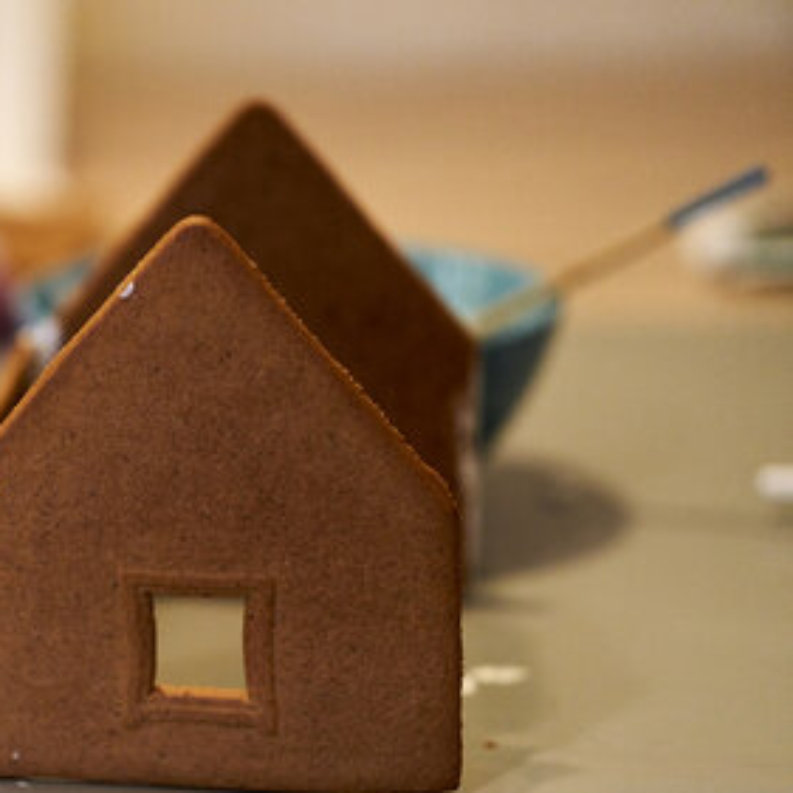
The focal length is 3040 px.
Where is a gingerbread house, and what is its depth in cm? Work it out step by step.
Pixel: (198, 520)
Endpoints: (63, 345), (356, 785)
Size in pixels = √((356 − 63)² + (785 − 345)²) = 529 px
Physical size ≈ 11.9 cm
Depth = focal length × physical size / size in pixels = 3040 × 11.9 / 529 = 68.4 cm
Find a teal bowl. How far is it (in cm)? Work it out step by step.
Pixel: (458, 297)
Endpoints: (35, 280), (554, 331)
Size in pixels = √((554 − 35)² + (331 − 280)²) = 521 px
Physical size ≈ 16.2 cm
Depth = focal length × physical size / size in pixels = 3040 × 16.2 / 521 = 94.5 cm
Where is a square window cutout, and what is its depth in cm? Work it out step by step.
Pixel: (198, 650)
Endpoints: (128, 574), (272, 729)
Size in pixels = √((272 − 128)² + (729 − 574)²) = 212 px
Physical size ≈ 5.2 cm
Depth = focal length × physical size / size in pixels = 3040 × 5.2 / 212 = 74.6 cm
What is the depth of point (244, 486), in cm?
68.1
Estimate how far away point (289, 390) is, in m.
0.676
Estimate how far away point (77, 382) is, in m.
0.683
